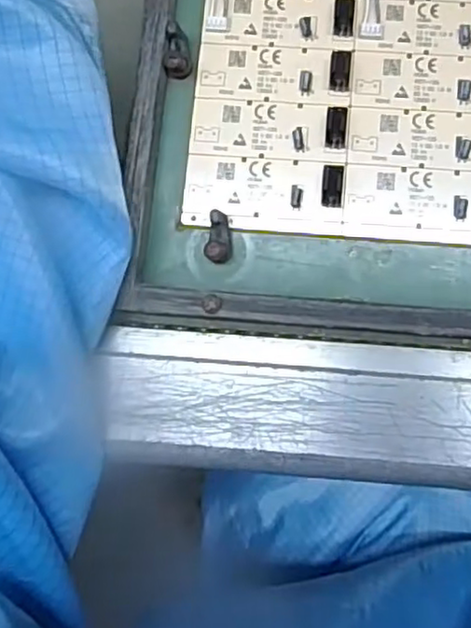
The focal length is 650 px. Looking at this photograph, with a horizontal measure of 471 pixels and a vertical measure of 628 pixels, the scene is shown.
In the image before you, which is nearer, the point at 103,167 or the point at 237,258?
the point at 103,167

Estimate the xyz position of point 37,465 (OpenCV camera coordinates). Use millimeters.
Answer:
(-67, 49, 254)

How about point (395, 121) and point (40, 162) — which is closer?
point (40, 162)

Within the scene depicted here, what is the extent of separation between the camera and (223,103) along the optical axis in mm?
260

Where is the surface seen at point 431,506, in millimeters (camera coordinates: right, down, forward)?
(133, 124, 458)

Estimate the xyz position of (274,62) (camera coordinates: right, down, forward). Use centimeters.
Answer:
(1.6, -10.4, 25.6)

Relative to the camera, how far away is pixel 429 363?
0.803 feet

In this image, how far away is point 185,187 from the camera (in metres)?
0.264

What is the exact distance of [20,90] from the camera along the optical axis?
0.223 meters

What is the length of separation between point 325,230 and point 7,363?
4.90 inches

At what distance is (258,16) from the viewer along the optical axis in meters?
0.256

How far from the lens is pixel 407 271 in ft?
0.824

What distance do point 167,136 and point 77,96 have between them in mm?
44

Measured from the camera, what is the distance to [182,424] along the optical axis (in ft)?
0.843

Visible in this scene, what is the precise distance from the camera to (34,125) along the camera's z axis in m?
0.221

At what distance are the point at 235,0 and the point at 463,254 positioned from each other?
0.142 metres

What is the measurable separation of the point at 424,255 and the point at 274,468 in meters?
0.097

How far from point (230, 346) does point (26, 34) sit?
13.5 cm

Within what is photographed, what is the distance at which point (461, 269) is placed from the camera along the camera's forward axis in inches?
9.71

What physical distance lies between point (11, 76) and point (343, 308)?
145mm

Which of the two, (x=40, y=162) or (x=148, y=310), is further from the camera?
(x=148, y=310)
